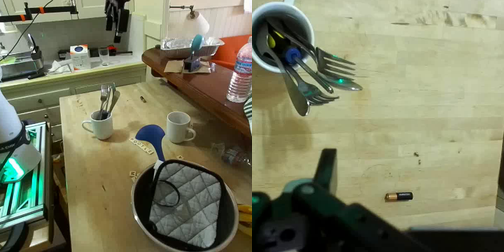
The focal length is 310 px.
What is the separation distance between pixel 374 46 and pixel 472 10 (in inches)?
7.59

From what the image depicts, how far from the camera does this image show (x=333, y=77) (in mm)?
329

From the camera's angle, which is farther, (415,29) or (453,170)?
(453,170)

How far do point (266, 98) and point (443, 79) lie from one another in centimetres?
30.7

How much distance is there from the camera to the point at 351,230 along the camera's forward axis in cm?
8.5

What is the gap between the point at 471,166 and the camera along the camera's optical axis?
0.614 metres

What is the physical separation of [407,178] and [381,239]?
49.3cm

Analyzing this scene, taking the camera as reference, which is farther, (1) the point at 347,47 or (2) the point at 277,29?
(1) the point at 347,47

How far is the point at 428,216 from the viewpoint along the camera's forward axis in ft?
1.962

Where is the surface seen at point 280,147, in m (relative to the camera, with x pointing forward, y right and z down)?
(0.480, -0.157, 0.034)

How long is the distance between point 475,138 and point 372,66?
25.4cm

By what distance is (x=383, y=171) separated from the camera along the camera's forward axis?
0.549 metres

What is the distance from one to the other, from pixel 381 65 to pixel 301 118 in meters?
0.159

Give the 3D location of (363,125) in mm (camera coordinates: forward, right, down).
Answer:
(522, -25, 0)

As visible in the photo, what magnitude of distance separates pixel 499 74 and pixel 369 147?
286 mm

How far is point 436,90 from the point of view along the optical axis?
0.558 metres

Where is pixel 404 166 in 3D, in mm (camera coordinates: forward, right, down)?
(562, 49, 74)

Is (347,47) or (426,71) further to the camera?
(426,71)

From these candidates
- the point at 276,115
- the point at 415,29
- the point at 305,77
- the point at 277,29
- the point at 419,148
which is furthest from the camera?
the point at 419,148

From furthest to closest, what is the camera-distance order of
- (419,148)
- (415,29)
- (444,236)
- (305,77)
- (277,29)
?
(419,148) → (415,29) → (305,77) → (277,29) → (444,236)

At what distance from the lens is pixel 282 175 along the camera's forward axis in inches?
19.22

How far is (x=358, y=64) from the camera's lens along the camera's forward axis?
0.501 meters

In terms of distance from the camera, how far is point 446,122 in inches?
22.73
